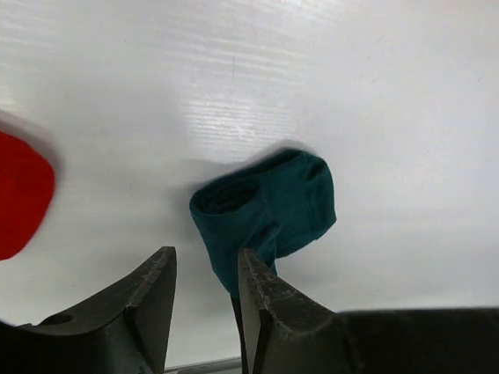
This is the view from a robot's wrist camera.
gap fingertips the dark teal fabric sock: 8.2 centimetres
